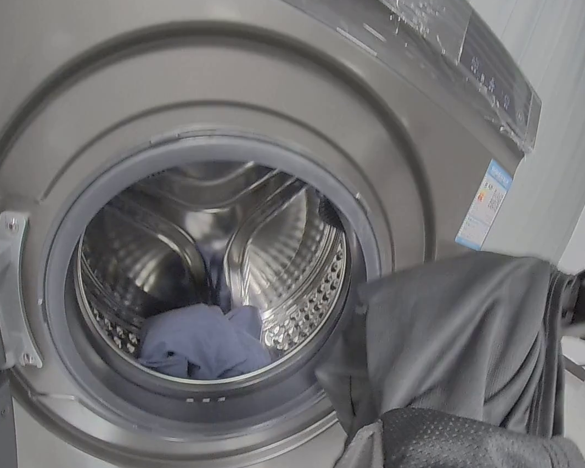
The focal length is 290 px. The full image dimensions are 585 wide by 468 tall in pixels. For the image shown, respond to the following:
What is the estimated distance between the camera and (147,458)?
269 mm

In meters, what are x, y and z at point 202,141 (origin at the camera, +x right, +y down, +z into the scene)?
(-0.063, -0.063, 0.199)

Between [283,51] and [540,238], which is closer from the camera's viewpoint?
[283,51]

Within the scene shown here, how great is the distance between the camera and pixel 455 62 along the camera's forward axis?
0.696 ft

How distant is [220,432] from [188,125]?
31.4 centimetres

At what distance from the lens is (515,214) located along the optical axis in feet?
3.854

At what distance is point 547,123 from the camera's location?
1.021m

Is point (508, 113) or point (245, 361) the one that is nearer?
point (508, 113)

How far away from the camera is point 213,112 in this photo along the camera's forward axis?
0.662 feet

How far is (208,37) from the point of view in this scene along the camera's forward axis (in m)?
0.179

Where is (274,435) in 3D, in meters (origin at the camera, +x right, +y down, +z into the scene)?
(-0.038, 0.256, 0.323)

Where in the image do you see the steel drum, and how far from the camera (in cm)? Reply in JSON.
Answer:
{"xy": [209, 275], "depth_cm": 53.0}

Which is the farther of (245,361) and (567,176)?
(567,176)

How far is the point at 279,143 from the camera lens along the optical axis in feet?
0.709

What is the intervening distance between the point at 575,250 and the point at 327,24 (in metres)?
2.495

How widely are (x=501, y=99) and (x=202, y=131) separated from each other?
0.296 m

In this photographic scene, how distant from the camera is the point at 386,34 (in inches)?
7.74

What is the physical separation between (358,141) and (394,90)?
0.175 feet
